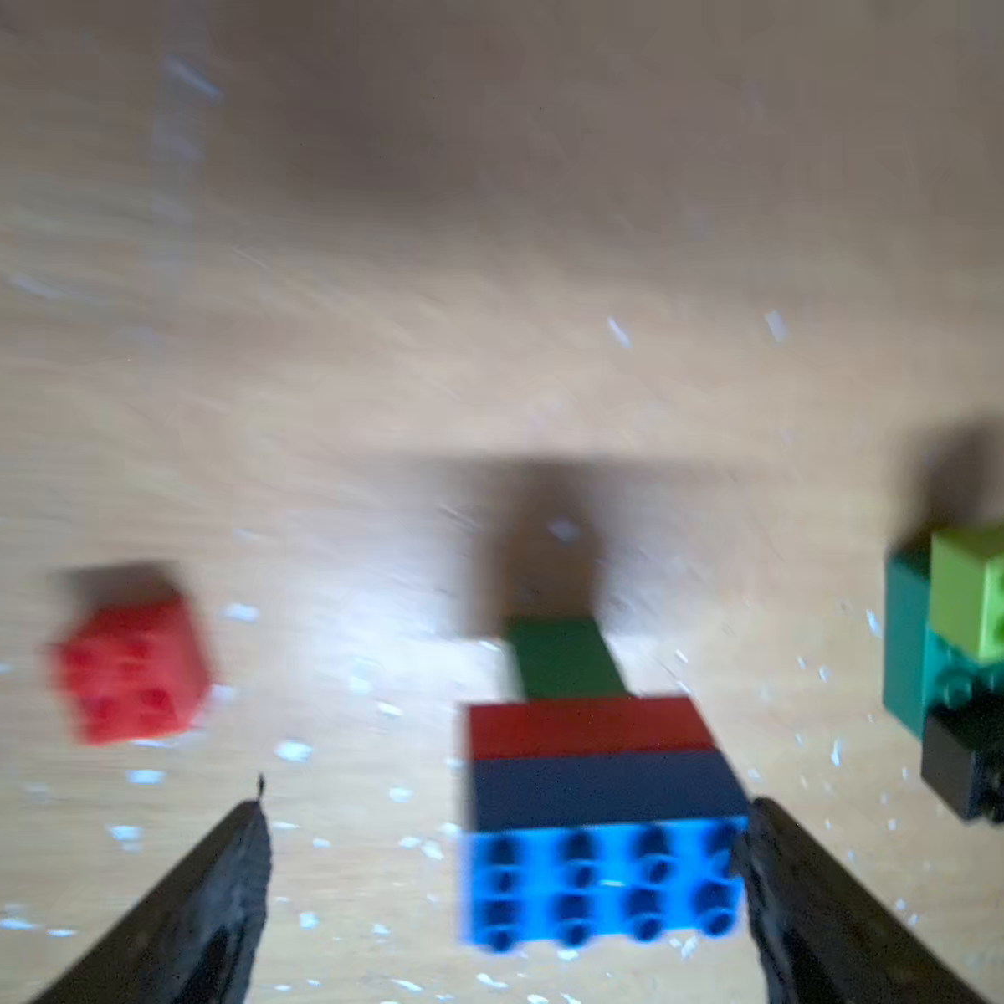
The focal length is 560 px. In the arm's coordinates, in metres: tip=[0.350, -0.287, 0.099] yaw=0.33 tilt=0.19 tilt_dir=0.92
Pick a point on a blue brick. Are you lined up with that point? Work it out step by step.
Blue brick: pixel (605, 884)
Spot straight below the gripper: (448, 572)
Offset right in the picture ~ 0.026 m
Offset up in the picture ~ -0.032 m
Picture right, in the arm's axes = (cos(yaw), sin(yaw)) = (cos(0.33), sin(0.33)) = (0.946, 0.324)
Picture up, in the arm's axes = (-sin(yaw), cos(yaw)) = (-0.324, 0.946)
Move = offset right * picture right + offset up * picture up = 0.026 * (0.946, 0.324) + (-0.032) * (-0.324, 0.946) = (0.035, -0.022) m
Goal = tip + move = (0.350, -0.287) + (0.035, -0.022) = (0.385, -0.309) m
Length of the move = sqrt(0.035**2 + (-0.022)**2) = 0.041 m
Lined up (within 0.02 m)? 0.041 >= 0.02, so no
